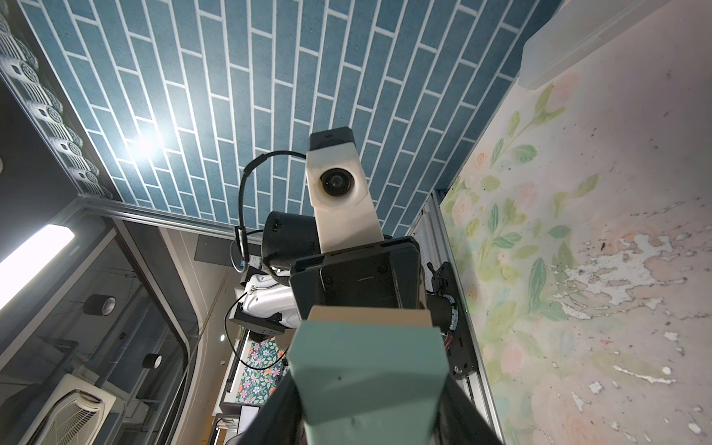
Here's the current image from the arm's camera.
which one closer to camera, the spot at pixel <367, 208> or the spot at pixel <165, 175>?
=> spot at pixel <367, 208>
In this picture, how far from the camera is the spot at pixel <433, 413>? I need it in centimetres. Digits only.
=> 7.6
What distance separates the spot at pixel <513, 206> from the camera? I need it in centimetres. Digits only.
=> 37.8
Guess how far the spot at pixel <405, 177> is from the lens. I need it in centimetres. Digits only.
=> 62.2
